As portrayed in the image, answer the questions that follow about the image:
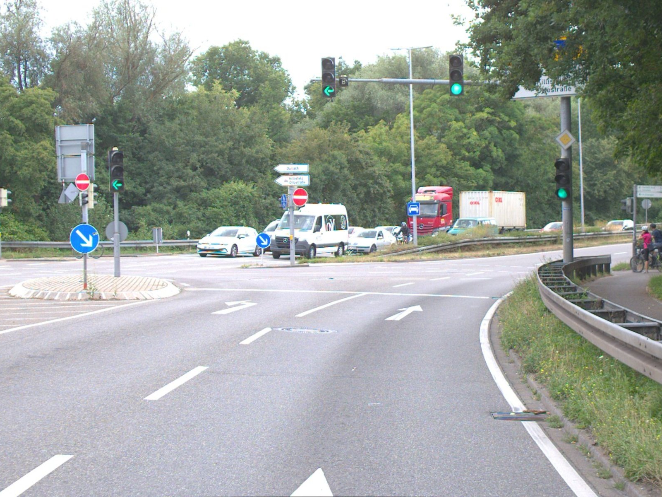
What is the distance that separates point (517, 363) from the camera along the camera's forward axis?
17321 mm

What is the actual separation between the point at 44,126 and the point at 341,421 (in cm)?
7066

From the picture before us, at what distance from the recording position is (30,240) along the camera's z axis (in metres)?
76.4

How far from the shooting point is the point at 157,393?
506 inches

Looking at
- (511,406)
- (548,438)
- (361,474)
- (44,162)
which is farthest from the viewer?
(44,162)

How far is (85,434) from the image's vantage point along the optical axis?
10164 millimetres

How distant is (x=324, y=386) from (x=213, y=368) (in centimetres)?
184

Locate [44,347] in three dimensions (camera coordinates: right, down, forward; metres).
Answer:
(-3.57, 1.22, 17.61)

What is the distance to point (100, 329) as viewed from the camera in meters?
21.3

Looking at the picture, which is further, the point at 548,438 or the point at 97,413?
the point at 97,413

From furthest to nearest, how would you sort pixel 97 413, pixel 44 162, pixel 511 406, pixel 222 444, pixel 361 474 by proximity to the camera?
1. pixel 44 162
2. pixel 511 406
3. pixel 97 413
4. pixel 222 444
5. pixel 361 474

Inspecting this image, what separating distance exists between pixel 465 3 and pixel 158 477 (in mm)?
24827

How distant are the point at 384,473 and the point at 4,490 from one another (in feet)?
7.87

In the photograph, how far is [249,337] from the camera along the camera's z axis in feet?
65.5

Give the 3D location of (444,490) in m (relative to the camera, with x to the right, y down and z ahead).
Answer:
(0.67, 1.42, 8.38)

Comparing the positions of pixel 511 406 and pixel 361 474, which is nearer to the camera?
pixel 361 474

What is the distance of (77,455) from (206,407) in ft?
8.99

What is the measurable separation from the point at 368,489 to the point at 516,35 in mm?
20324

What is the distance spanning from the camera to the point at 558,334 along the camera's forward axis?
56.5ft

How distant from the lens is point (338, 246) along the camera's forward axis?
224 feet

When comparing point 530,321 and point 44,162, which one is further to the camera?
point 44,162

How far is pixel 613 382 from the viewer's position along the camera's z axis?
480 inches

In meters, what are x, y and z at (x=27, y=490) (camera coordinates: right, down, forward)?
(-1.72, 1.36, 8.01)
